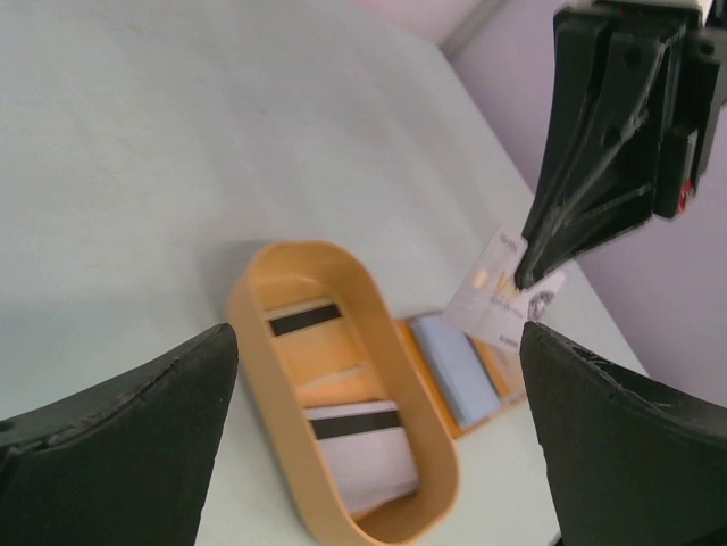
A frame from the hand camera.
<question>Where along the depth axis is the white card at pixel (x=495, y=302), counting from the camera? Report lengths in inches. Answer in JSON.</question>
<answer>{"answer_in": 9.4}</answer>
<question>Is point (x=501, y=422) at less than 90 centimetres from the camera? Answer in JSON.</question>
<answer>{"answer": true}</answer>
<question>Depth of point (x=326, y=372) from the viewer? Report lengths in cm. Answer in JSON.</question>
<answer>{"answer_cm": 32.4}</answer>
